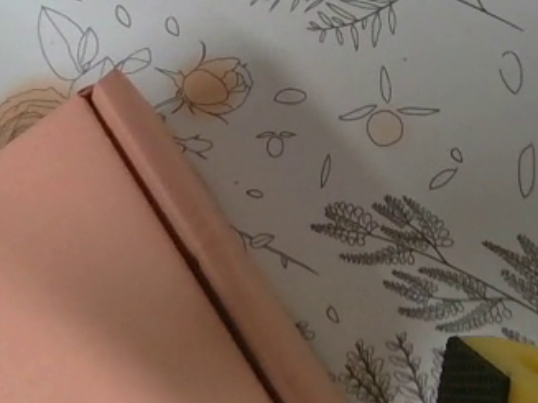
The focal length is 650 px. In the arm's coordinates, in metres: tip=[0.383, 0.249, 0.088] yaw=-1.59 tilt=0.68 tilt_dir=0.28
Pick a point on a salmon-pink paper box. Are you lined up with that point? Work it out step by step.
Salmon-pink paper box: pixel (157, 390)
Spot straight below the gripper: (248, 345)
Offset right in the image ≈ -0.018 m
Offset up in the image ≈ -0.008 m
Image right, in the arm's axes = (cos(yaw), sin(yaw)) = (cos(-1.59), sin(-1.59)) = (-0.019, -1.000)
Image up, in the arm's axes = (-sin(yaw), cos(yaw)) = (1.000, -0.019)
Move = offset right × image right + offset up × image up = -0.018 × (-0.019, -1.000) + (-0.008) × (1.000, -0.019) = (-0.008, 0.018) m
Goal = tip + move = (0.383, 0.249) + (-0.008, 0.018) = (0.375, 0.267) m
Length of the move = √((-0.008)² + 0.018²) = 0.01970 m
Lined up (within 0.02 m)? 0.01970 < 0.02, so yes
